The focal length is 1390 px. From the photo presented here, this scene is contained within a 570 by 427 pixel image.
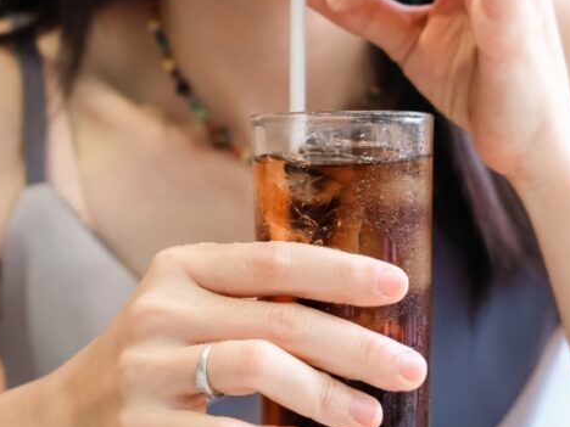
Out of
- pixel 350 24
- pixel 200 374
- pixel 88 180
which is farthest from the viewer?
pixel 88 180

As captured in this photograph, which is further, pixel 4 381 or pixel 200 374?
pixel 4 381

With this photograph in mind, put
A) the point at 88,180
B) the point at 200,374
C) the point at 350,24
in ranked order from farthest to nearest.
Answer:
the point at 88,180 → the point at 350,24 → the point at 200,374

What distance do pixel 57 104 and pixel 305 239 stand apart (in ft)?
2.05

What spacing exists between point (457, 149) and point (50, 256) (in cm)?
42

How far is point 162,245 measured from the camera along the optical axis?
1.45 m

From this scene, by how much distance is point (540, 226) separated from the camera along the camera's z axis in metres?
1.17

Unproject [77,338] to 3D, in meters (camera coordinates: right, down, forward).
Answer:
(-0.21, 0.13, 1.43)

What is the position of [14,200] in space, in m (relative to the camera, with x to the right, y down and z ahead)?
(-0.27, -0.01, 1.44)

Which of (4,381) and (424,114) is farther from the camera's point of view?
(4,381)

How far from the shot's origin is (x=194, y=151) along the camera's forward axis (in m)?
1.48

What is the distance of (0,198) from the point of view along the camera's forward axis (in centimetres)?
143

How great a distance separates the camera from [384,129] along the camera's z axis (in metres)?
0.91

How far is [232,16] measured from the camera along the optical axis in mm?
1454

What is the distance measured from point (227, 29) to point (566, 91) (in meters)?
0.45

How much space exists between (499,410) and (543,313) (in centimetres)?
11

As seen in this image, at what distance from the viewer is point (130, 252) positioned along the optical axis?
1445 mm

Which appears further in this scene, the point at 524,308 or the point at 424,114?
the point at 524,308

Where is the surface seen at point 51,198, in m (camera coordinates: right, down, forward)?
(-0.23, -0.01, 1.43)

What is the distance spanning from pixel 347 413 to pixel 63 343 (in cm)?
60

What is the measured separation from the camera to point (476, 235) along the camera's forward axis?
1.42 m

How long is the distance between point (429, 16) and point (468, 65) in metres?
0.06

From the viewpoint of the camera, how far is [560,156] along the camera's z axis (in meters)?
1.13
